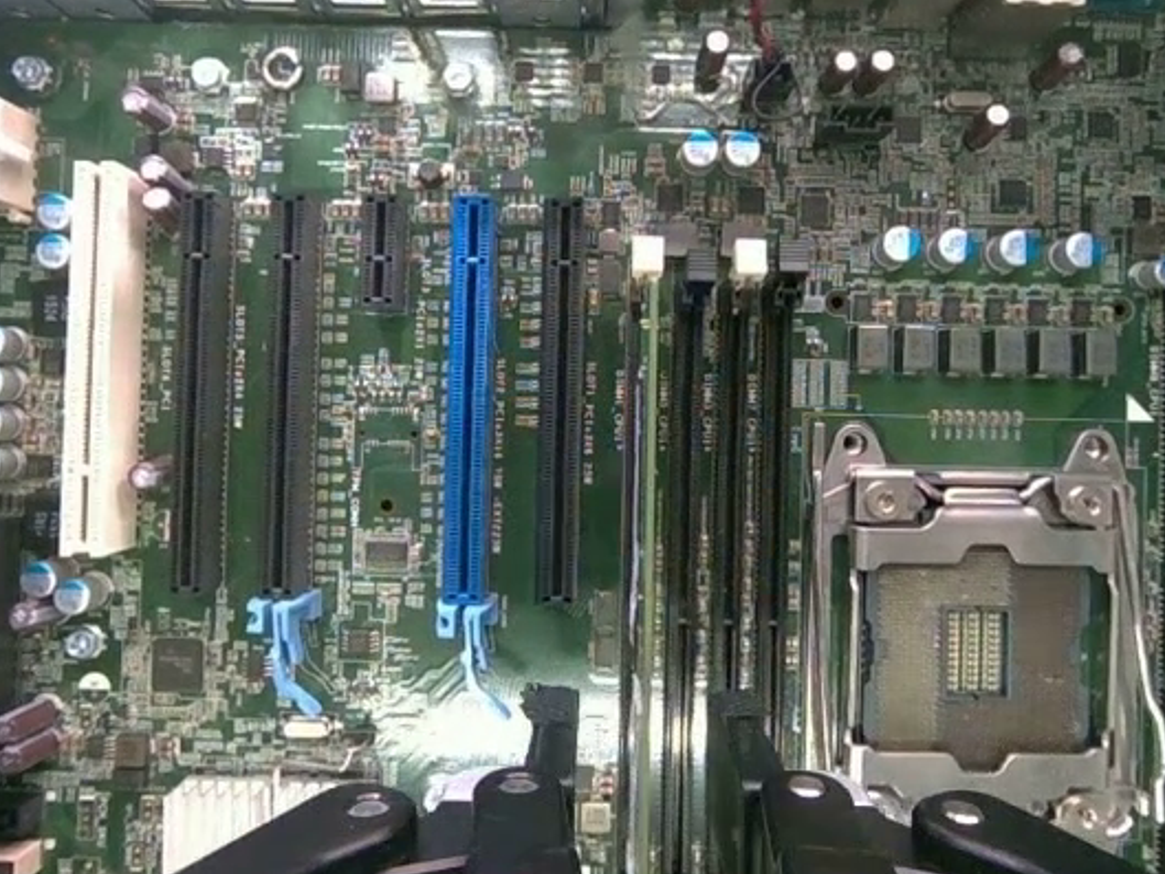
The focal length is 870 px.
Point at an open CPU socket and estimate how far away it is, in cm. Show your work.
Position in the image: (978, 626)
Edge pixels: (846, 647), (1141, 615)
Apparent size = sqrt((1141 - 846)^2 + (647 - 615)^2) = 297 px
True size: about 6.9 cm
Distance from the camera = focal length * true size / apparent size = 870 * 6.9 / 297 = 20.2 cm
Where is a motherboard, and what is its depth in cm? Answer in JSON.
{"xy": [382, 450], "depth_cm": 20.2}
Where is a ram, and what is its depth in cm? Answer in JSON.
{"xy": [648, 516], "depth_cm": 19.5}
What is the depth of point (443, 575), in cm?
19.3
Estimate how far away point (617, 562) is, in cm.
20.1
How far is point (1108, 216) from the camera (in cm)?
20.3
